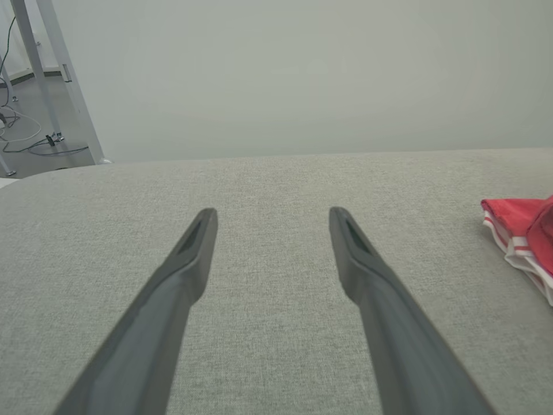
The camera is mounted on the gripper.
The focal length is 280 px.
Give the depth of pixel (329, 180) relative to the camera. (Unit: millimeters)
That's 348 mm.

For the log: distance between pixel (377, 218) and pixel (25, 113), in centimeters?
~234.6 cm

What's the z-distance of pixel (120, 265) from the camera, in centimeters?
Pixel (120, 265) sits about 23.4 cm away.

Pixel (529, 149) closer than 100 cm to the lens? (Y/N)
Y

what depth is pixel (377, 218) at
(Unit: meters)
Roughly 0.283 m.

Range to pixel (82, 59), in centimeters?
Depth: 51.7 cm.

